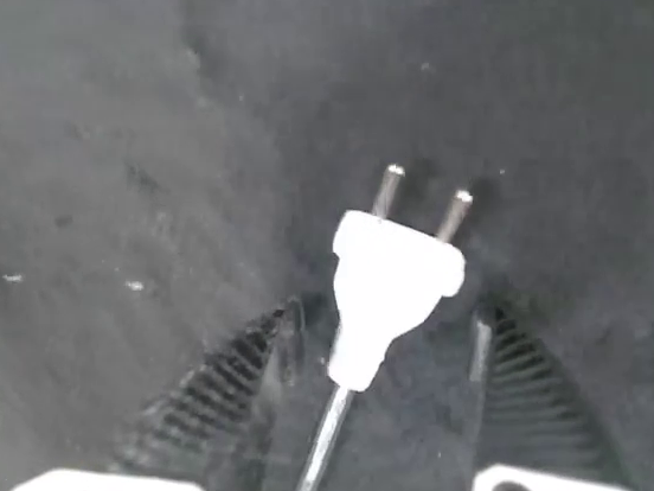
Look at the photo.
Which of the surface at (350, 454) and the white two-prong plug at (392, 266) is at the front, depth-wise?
white two-prong plug at (392, 266)

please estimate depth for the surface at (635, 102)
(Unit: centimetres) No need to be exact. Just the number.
9

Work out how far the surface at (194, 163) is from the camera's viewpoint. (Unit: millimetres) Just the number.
109

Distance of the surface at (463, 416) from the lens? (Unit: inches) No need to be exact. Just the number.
5

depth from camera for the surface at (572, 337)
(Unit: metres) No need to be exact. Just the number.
0.12

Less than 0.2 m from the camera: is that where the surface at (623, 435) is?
yes

